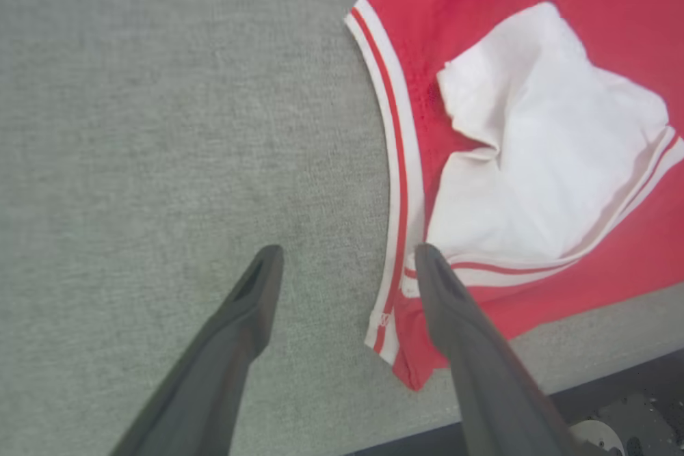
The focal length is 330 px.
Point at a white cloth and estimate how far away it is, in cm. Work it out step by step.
Position in the image: (568, 124)
Opposite edges: (437, 77), (611, 227)
Span in pixels = sqrt((611 - 437)**2 + (227 - 77)**2) = 230 px
True span ~ 10.3 cm
Distance = focal length * true span / span in pixels = 330 * 10.3 / 230 = 14.8 cm
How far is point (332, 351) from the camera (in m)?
0.149
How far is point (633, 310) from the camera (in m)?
0.192
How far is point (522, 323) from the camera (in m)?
0.160
